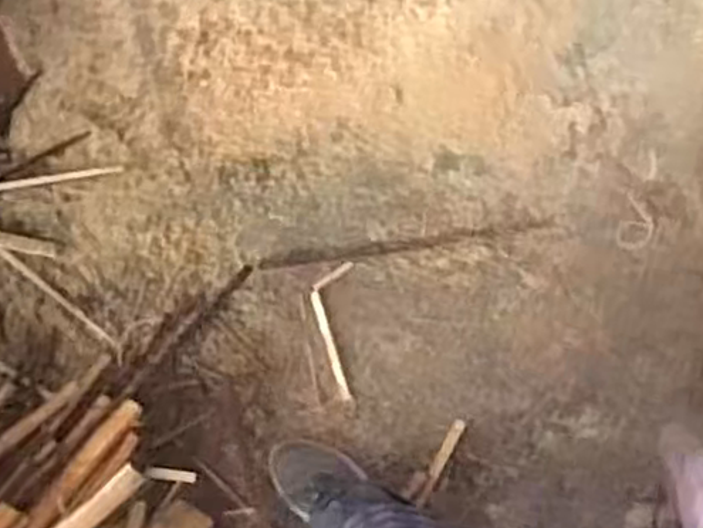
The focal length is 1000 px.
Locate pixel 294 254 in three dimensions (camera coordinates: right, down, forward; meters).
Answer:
(-0.093, -0.014, 1.602)

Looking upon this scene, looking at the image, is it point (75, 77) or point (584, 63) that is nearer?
point (75, 77)

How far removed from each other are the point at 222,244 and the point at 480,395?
46.7 centimetres

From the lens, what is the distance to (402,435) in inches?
58.99

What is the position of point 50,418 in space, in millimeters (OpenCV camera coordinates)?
(-437, 224, 1413)

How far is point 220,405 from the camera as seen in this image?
1481mm

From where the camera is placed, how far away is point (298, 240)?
1608 mm

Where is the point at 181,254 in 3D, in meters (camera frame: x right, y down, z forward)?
(-0.271, -0.014, 1.572)

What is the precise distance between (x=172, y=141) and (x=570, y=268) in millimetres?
675

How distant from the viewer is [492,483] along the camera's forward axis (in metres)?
1.499

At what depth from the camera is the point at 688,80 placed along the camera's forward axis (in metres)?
1.791

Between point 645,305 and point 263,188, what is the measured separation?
636 mm

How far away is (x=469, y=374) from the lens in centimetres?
155.2

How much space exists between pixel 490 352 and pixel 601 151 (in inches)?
16.33

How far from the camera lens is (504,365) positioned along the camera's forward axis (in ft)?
5.138

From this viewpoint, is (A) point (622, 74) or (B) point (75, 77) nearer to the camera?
(B) point (75, 77)

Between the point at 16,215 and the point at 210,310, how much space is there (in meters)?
0.343

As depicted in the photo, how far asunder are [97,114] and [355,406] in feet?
2.043

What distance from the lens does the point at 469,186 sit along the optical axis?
5.478ft

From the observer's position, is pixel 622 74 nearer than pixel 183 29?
No

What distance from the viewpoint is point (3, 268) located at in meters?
1.526
